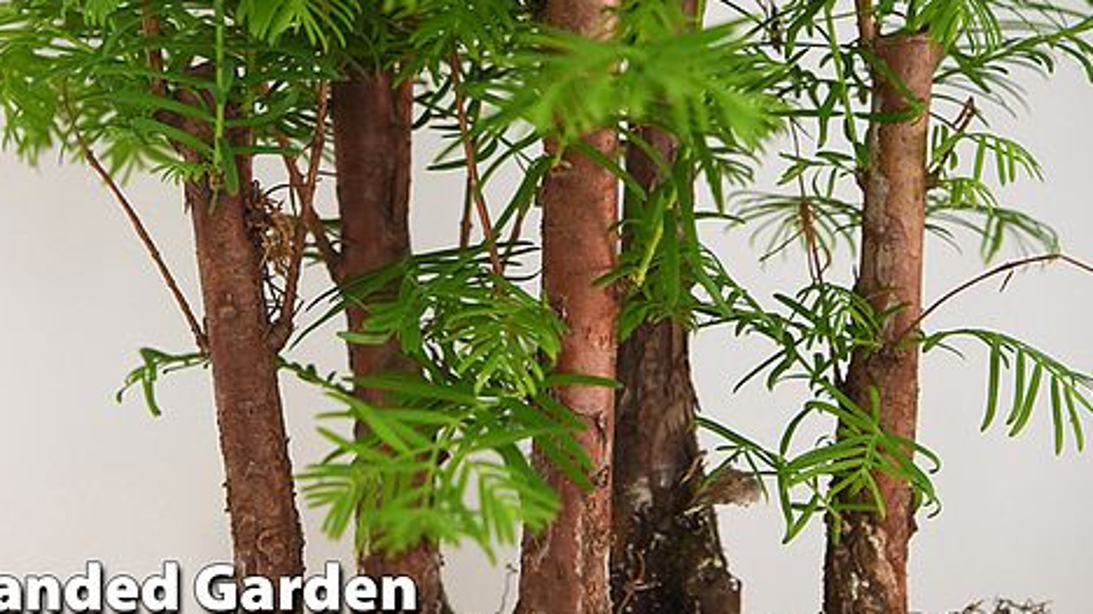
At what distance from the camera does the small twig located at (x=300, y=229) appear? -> 62.2 centimeters from the camera.
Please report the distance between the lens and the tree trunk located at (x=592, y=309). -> The camera is 60.4 centimeters from the tree trunk located at (x=592, y=309).
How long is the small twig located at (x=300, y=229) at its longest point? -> It comes to about 5.7 centimeters.
